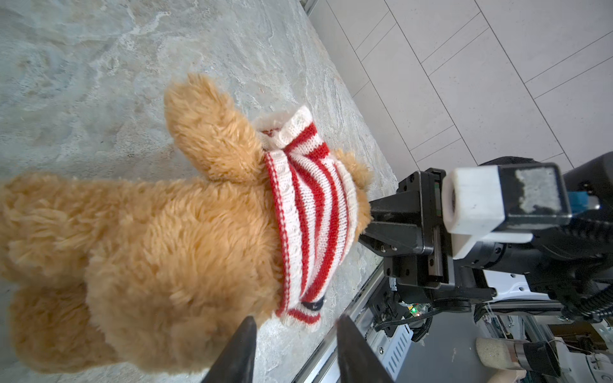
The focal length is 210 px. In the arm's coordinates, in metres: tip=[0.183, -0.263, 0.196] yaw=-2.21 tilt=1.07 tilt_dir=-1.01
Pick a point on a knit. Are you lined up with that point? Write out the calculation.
Knit: at (314, 188)
Going straight down, the gripper lands at: (195, 327)
Error right in the image ~ 0.013 m
Error up in the image ~ 0.070 m
Image right, in the arm's axes = (cos(yaw), sin(yaw)) = (cos(-2.21), sin(-2.21)) = (-0.597, -0.803)
Image up, in the arm's axes = (-sin(yaw), cos(yaw)) = (0.803, -0.597)
Move = error right * image right + error up * image up = 0.013 * (-0.597, -0.803) + 0.070 * (0.803, -0.597) = (0.048, -0.052) m
New position = tip + move = (0.183, -0.263) + (0.048, -0.052) = (0.231, -0.315) m
Length of the move = sqrt(0.048**2 + (-0.052)**2) = 0.071 m
Lined up (within 0.02 m)? 0.071 >= 0.02, so no
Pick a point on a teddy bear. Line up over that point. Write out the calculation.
Teddy bear: at (141, 266)
Going straight down, the gripper lands at: (195, 327)
Error right in the image ~ -0.062 m
Error up in the image ~ 0.023 m
Image right, in the arm's axes = (cos(yaw), sin(yaw)) = (cos(-2.21), sin(-2.21)) = (-0.597, -0.803)
Image up, in the arm's axes = (-sin(yaw), cos(yaw)) = (0.803, -0.597)
Move = error right * image right + error up * image up = -0.062 * (-0.597, -0.803) + 0.023 * (0.803, -0.597) = (0.055, 0.036) m
New position = tip + move = (0.183, -0.263) + (0.055, 0.036) = (0.238, -0.227) m
Length of the move = sqrt(0.055**2 + 0.036**2) = 0.066 m
Lined up to begin with (within 0.02 m)? 0.066 >= 0.02, so no
